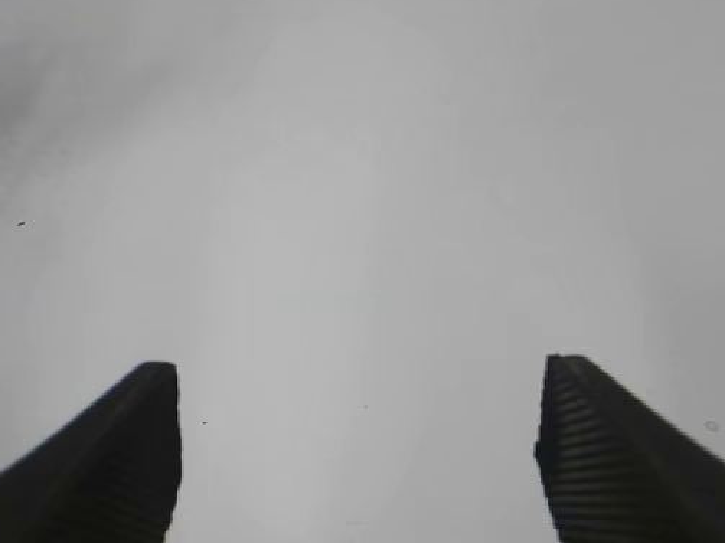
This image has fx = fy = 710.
**If I'm looking through this camera, how far away is the point at (404, 120)? [cm] Round it. Digits only.**
49

**I'd like to know the distance between the point at (28, 154) and the point at (310, 48). [cm] Round it. Digits only.**
21

**whether the point at (679, 170) is farther from the viewer than the point at (209, 310)
(Y/N)**
Y

**Depth of the point at (288, 87) from the viewer? [cm] Round it. Digits only.**
51

**What is the depth value of the point at (28, 154)? [cm] Round it. Digits only.**
46

**So how far away from us is the point at (310, 48) in this picture? [cm] Round it. Digits only.**
53

**Camera-to-point at (228, 166) range? [cm] Round it. Digits only.**
46

